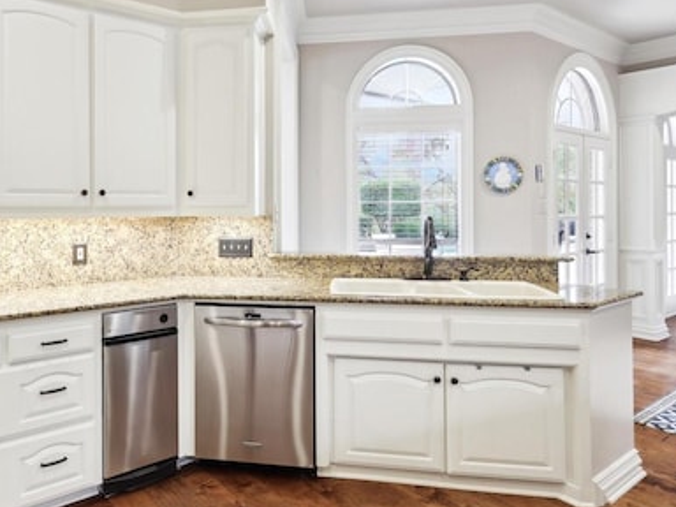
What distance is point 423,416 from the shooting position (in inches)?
102

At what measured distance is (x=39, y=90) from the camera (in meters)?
2.21

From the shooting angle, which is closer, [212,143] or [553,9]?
[212,143]

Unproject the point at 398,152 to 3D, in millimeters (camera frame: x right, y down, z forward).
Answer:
(519, -916, 4889)

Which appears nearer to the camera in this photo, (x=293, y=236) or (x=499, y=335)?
(x=499, y=335)

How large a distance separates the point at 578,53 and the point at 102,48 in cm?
442

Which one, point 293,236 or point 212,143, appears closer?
point 212,143

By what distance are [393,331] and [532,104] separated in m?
3.14

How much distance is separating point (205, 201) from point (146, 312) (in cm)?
70

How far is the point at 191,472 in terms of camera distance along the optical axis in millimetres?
2624

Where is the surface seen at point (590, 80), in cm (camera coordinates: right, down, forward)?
(243, -172, 560)

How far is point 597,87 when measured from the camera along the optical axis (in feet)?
18.6

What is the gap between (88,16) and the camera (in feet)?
7.71

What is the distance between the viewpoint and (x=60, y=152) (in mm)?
2302

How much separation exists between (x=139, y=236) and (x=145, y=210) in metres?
0.34

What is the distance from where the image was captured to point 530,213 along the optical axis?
4.84m

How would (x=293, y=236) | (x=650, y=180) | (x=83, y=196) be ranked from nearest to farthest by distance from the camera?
(x=83, y=196), (x=293, y=236), (x=650, y=180)

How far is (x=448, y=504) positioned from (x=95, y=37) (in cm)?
267

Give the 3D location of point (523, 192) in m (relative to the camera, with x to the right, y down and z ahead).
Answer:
(1.53, -0.53, 4.82)

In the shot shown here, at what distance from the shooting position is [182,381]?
2533mm

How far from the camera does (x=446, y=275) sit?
304 centimetres

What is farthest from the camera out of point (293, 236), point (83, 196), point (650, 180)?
point (650, 180)

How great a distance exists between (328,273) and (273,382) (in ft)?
2.45
